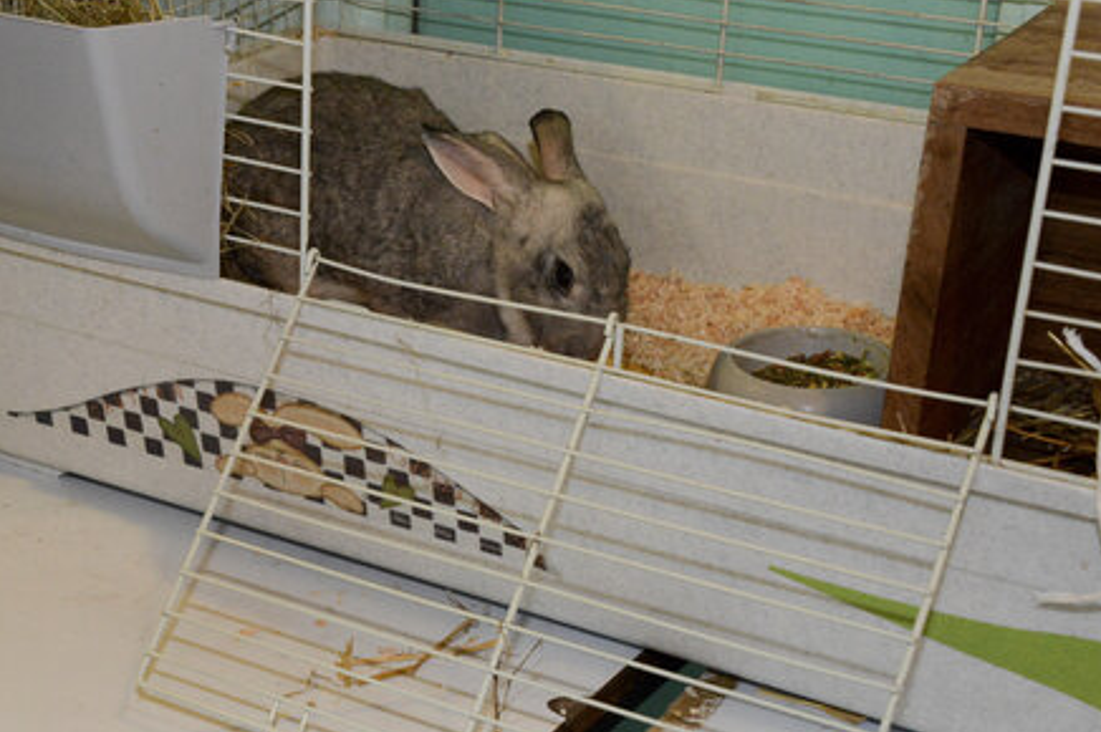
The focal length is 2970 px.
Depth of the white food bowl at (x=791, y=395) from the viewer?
1.92 m
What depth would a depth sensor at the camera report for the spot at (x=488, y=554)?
1.90 m
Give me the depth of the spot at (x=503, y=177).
2.22 m
